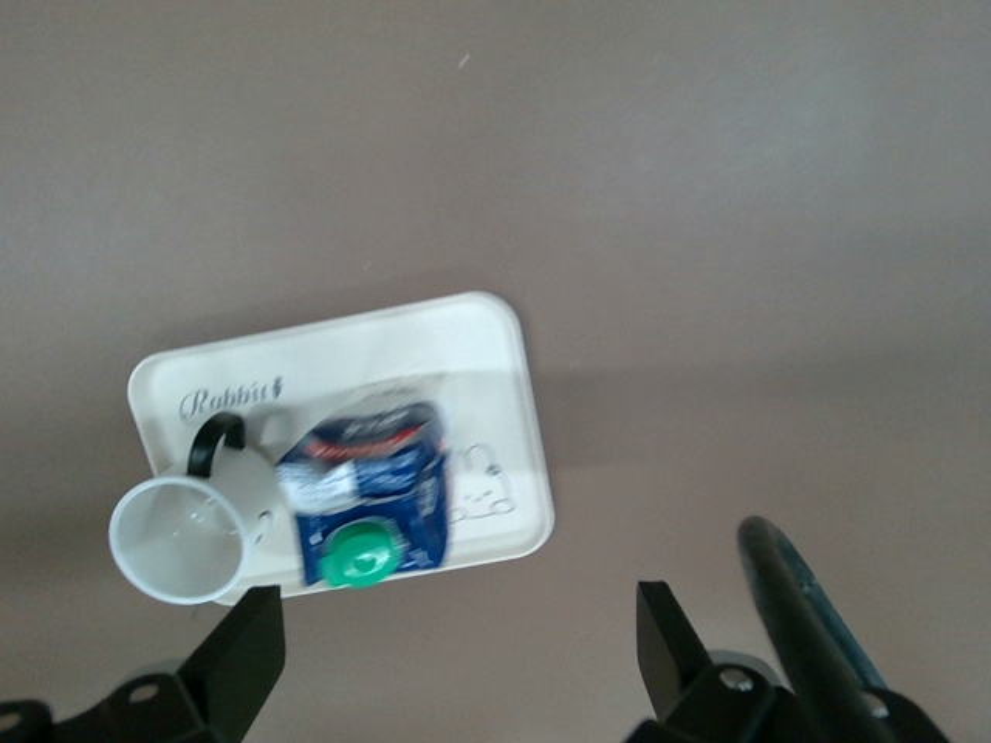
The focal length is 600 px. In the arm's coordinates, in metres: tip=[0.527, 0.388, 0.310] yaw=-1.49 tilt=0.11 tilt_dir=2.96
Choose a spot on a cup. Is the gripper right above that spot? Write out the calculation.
Cup: pixel (188, 530)
Spot straight below the gripper: (492, 362)
Offset right in the image ≈ -0.240 m
Offset up in the image ≈ -0.127 m
Image right, in the arm's axes = (cos(yaw), sin(yaw)) = (cos(-1.49), sin(-1.49)) = (0.081, -0.997)
Image up, in the arm's axes = (-sin(yaw), cos(yaw)) = (0.997, 0.081)
Move = offset right × image right + offset up × image up = -0.240 × (0.081, -0.997) + (-0.127) × (0.997, 0.081) = (-0.146, 0.229) m
New position = tip + move = (0.527, 0.388) + (-0.146, 0.229) = (0.381, 0.617) m
Length of the move = √((-0.146)² + 0.229²) = 0.272 m
Lined up (within 0.02 m)? 0.272 ≥ 0.02, so no
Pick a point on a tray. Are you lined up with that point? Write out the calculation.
Tray: pixel (284, 380)
Spot straight below the gripper: (492, 362)
Offset right in the image ≈ -0.163 m
Offset up in the image ≈ -0.013 m
Image right, in the arm's axes = (cos(yaw), sin(yaw)) = (cos(-1.49), sin(-1.49)) = (0.081, -0.997)
Image up, in the arm's axes = (-sin(yaw), cos(yaw)) = (0.997, 0.081)
Move = offset right × image right + offset up × image up = -0.163 × (0.081, -0.997) + (-0.013) × (0.997, 0.081) = (-0.026, 0.161) m
New position = tip + move = (0.527, 0.388) + (-0.026, 0.161) = (0.501, 0.549) m
Length of the move = √((-0.026)² + 0.161²) = 0.163 m
Lined up (within 0.02 m)? 0.163 ≥ 0.02, so no
